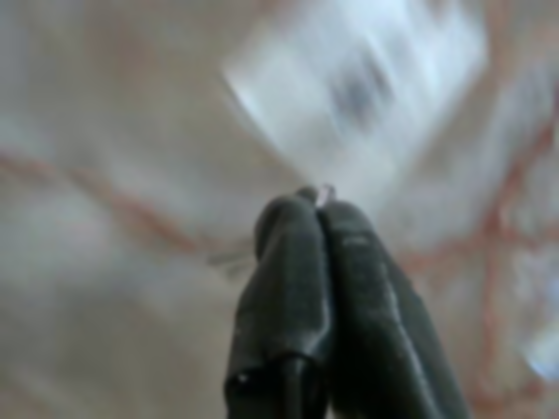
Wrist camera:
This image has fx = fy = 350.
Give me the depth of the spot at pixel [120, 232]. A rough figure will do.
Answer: 0.15 m
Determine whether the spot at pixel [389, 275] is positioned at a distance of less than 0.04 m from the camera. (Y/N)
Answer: N
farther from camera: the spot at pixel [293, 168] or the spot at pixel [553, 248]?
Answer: the spot at pixel [553, 248]
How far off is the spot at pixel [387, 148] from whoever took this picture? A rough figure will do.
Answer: 0.17 m
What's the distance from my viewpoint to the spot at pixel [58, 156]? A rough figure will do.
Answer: 0.13 m
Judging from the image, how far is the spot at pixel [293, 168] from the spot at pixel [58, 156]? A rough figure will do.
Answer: 0.09 m
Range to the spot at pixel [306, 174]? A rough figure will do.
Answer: 0.16 m
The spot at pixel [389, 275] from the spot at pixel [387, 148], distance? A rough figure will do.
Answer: 0.12 m
